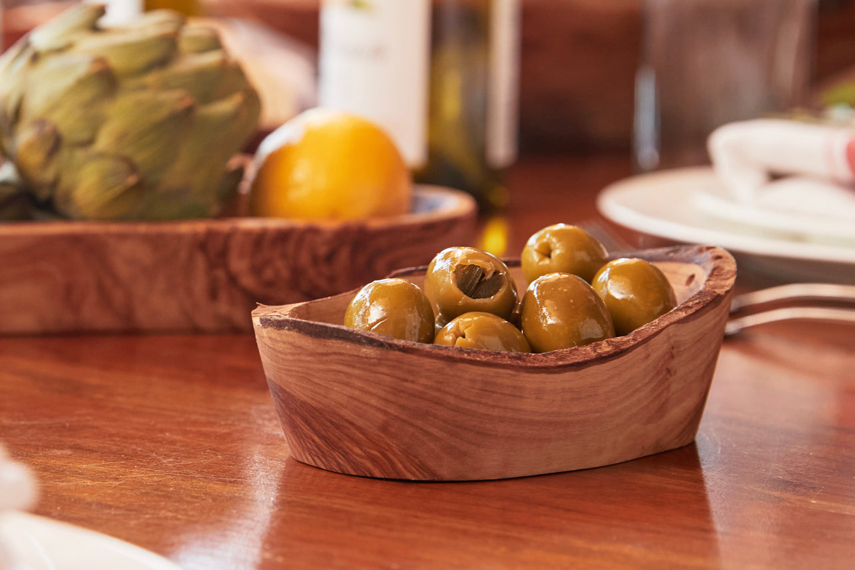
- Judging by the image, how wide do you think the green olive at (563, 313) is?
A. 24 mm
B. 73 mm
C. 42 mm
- A
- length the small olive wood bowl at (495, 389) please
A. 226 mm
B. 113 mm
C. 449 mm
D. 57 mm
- B
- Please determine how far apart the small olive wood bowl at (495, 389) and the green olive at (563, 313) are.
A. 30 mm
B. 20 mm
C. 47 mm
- A
